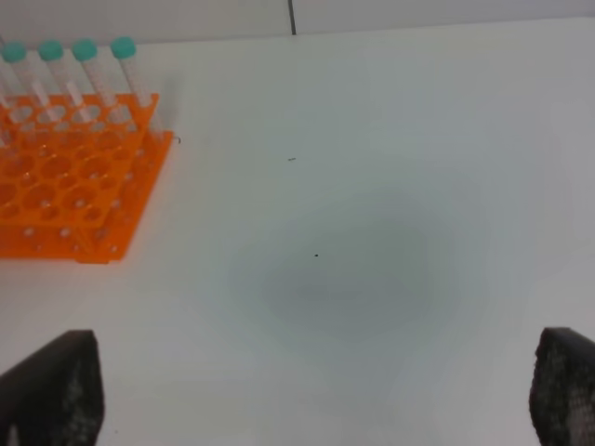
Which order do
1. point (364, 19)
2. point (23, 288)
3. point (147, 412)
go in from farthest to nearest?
point (364, 19) > point (23, 288) > point (147, 412)

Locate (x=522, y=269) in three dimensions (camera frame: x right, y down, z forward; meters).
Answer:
(0.177, 0.037, 0.454)

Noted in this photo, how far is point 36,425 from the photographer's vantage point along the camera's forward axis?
101 mm

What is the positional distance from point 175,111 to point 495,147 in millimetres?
332

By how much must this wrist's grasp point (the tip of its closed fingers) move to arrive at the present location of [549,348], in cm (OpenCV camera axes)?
(4.9, -0.4, -0.3)

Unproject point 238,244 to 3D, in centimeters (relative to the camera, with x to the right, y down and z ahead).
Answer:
(-5.3, 1.8, 48.7)

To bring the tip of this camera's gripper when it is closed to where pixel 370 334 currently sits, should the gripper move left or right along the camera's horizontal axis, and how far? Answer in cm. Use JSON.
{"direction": "right", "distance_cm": 5.0}

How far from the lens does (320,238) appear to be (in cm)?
48.7

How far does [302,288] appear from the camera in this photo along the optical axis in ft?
1.488

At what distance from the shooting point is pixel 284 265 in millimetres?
470

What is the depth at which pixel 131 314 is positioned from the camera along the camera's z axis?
1.461ft

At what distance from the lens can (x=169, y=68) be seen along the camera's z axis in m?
0.665

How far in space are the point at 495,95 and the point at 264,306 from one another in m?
0.346

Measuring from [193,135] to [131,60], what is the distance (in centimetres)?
10.0

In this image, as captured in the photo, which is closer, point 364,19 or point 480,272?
point 480,272

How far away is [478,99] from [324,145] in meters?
0.174

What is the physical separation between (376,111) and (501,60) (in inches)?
6.58

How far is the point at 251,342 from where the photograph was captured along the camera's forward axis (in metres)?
0.424

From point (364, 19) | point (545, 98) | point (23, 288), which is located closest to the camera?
point (23, 288)

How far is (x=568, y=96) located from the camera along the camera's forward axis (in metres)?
0.595

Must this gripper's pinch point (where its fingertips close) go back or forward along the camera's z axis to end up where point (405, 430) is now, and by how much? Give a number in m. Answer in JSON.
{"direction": "forward", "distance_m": 0.256}

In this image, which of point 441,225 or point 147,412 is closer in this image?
point 147,412

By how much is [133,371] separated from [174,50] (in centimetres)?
42.0

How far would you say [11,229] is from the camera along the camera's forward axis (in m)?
0.486

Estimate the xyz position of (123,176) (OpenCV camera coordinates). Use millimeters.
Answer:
(-152, -41, 490)

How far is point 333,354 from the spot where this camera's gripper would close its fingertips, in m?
0.302

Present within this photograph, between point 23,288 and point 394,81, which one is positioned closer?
point 23,288
